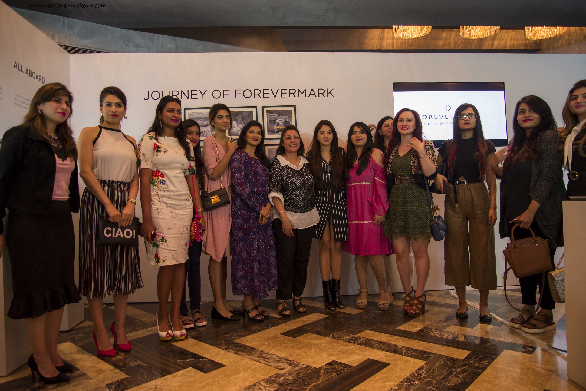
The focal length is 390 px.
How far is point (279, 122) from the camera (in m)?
4.018
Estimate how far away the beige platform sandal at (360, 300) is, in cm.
353.0
